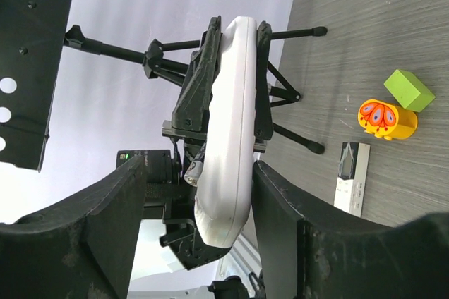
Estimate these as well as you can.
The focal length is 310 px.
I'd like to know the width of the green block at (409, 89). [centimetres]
3.7 cm.
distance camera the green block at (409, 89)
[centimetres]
35.3 cm.
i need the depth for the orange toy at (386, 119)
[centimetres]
36.8 cm.
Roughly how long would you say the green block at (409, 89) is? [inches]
2.2 in.
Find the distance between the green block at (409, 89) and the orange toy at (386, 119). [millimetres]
41 mm.
